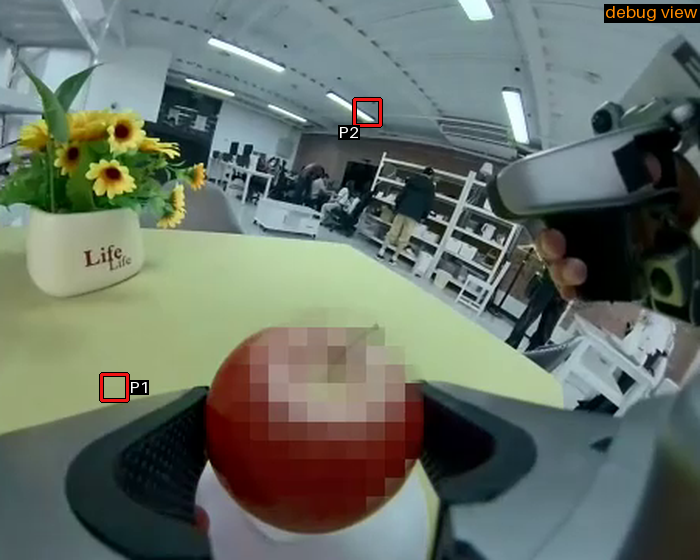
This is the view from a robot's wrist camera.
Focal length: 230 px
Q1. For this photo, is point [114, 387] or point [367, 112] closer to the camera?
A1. Point [114, 387] is nearer.

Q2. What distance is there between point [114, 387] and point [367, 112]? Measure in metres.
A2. That's roughly 5.779m.

